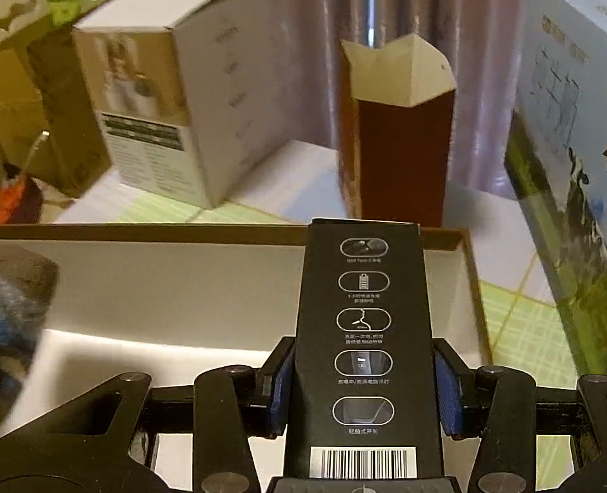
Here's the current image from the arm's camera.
Q1. Is the spot at (572, 333) nearer to the point the photo was taken from than the spot at (294, 170)?
A1. Yep.

Q2. From where the camera sits, does the spot at (442, 161) lie nearer than the spot at (94, 469)?
A2. Nope.

Q3. i need the depth for the spot at (349, 69)
(Unit: centimetres) Reply in plain English.
A3. Around 26.8cm.

